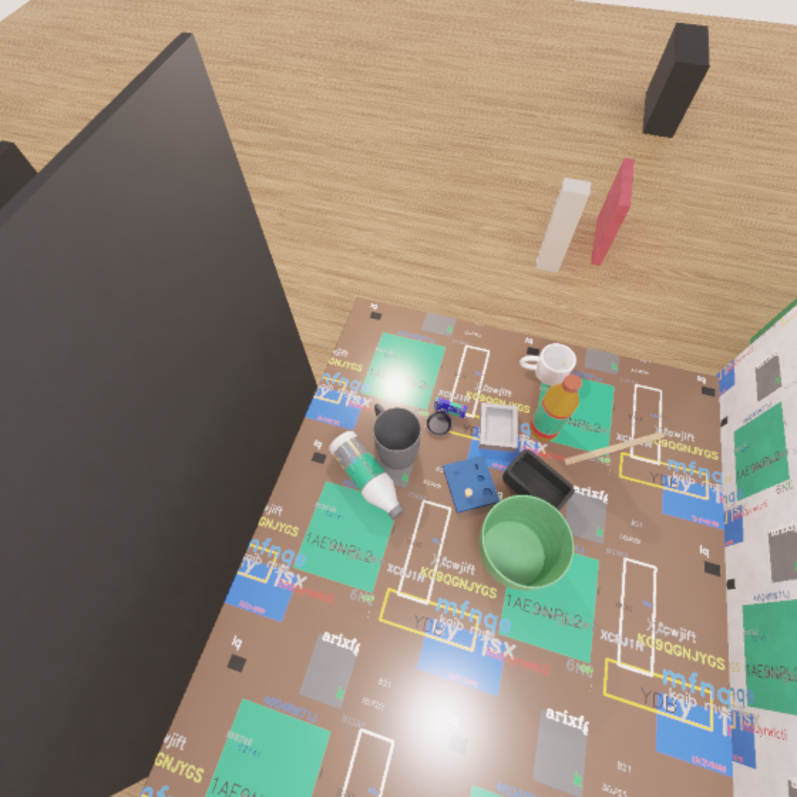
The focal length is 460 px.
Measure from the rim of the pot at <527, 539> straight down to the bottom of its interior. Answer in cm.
about 12 cm
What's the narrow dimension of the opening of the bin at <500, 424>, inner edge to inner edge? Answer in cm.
about 6 cm
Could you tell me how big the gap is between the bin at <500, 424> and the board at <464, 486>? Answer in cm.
about 2 cm
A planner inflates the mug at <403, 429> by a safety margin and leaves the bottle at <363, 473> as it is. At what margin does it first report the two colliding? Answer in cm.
about 1 cm
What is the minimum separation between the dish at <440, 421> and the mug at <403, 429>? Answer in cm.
about 3 cm
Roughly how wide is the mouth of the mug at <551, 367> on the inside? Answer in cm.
about 7 cm
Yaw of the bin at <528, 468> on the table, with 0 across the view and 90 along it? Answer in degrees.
about 46 deg
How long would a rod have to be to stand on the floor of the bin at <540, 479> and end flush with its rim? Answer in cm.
about 4 cm
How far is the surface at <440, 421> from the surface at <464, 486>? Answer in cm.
about 15 cm
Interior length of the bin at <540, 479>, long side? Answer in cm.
about 10 cm
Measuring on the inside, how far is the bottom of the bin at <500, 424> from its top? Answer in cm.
about 2 cm
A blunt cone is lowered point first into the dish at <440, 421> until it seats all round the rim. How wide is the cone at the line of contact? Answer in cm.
about 5 cm
